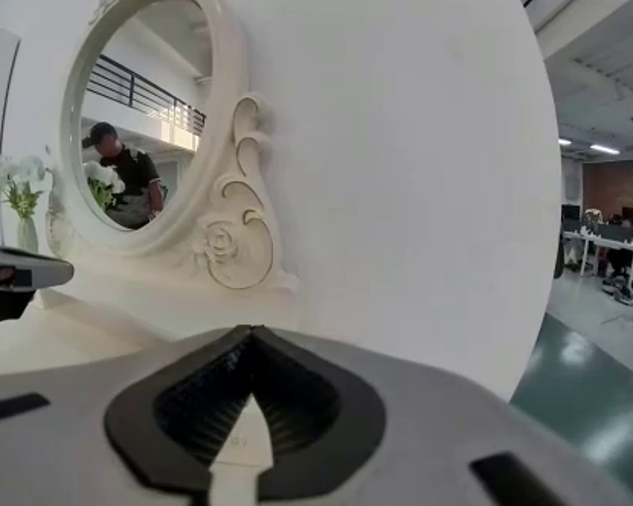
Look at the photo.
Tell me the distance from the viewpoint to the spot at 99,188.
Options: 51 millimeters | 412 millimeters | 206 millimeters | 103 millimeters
412 millimeters
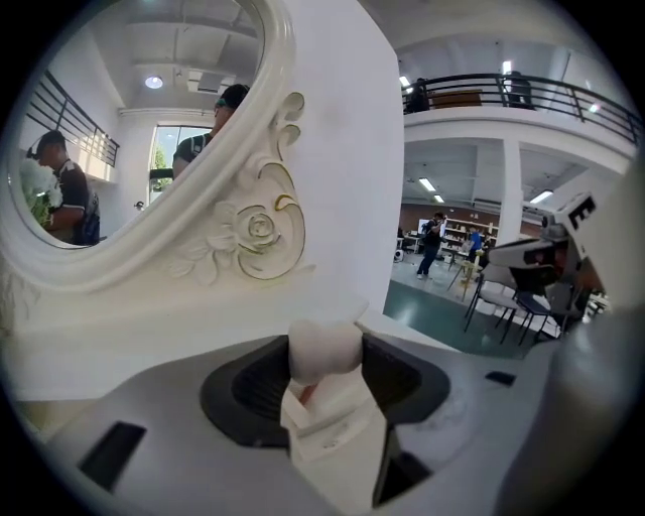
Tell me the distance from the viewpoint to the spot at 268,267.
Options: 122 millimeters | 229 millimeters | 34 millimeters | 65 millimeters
229 millimeters
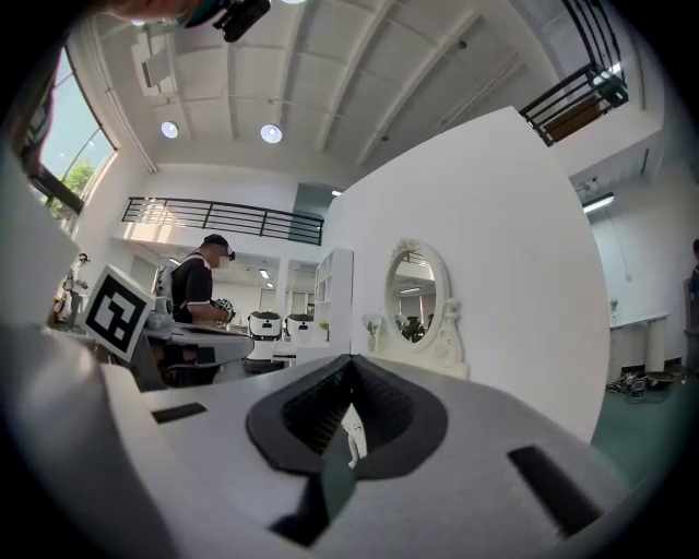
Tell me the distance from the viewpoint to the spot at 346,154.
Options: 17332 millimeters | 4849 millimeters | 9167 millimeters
4849 millimeters
